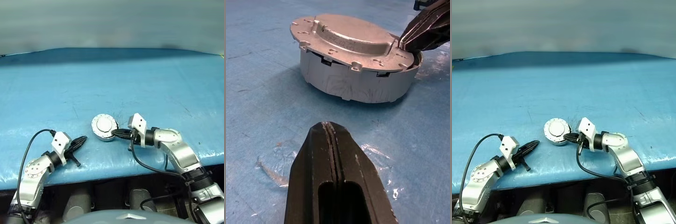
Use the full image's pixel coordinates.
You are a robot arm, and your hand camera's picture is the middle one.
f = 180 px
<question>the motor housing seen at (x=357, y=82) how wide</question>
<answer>It measures about 0.09 meters.</answer>
